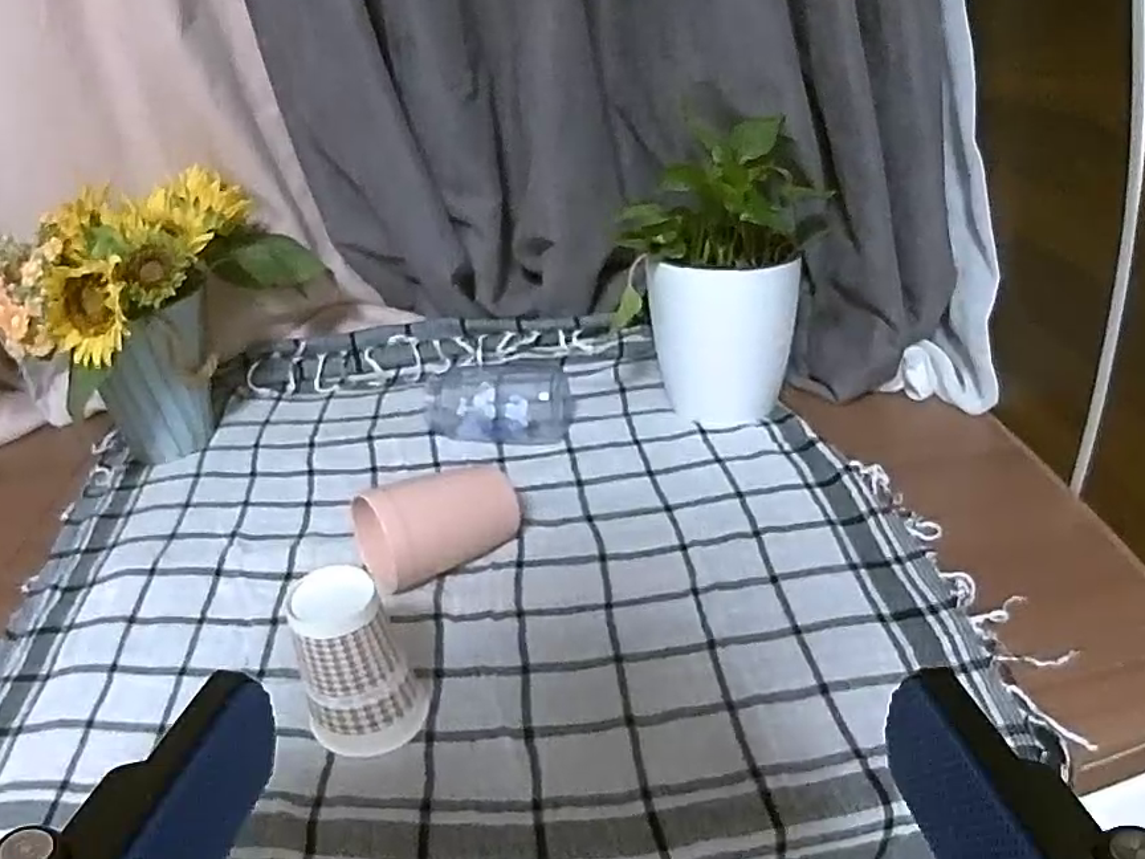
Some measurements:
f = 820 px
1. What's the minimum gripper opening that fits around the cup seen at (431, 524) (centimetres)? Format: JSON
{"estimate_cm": 6.7}
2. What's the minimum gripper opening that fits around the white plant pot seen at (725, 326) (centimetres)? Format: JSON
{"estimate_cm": 12.2}
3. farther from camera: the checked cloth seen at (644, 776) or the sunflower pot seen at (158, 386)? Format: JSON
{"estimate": "sunflower pot"}
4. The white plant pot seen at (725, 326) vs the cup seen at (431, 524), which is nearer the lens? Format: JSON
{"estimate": "cup"}
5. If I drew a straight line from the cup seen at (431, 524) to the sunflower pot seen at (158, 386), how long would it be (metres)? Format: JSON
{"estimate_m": 0.362}
